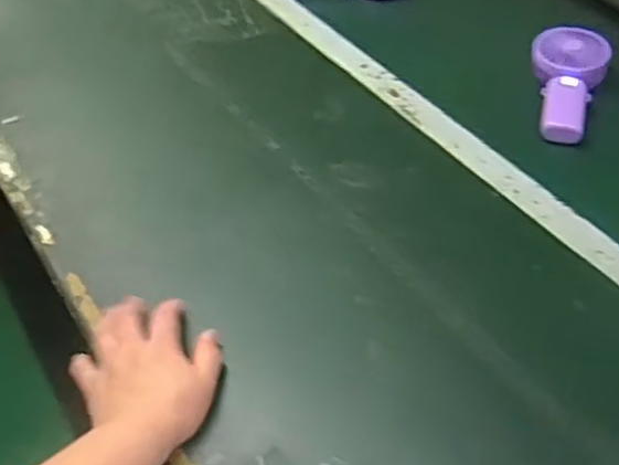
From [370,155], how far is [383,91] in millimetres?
108

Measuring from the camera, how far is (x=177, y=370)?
55.9 centimetres

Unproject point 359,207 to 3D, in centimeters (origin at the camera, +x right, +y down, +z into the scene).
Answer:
(5.3, -2.4, 72.8)

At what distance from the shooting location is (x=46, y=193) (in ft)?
2.546

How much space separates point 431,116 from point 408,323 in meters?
0.293

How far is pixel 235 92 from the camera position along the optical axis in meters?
0.888

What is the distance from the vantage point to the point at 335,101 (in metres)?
0.844

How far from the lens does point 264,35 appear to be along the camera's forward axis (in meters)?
0.965

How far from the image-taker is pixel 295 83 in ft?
2.875

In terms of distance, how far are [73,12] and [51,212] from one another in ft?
1.340

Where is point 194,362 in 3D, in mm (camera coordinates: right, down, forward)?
(-84, 101, 572)

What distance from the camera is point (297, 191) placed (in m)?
0.748

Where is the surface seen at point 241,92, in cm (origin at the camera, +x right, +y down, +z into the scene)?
(-7.4, -16.3, 88.9)

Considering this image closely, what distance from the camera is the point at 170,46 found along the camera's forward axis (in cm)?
97.2

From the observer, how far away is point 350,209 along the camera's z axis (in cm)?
72.3
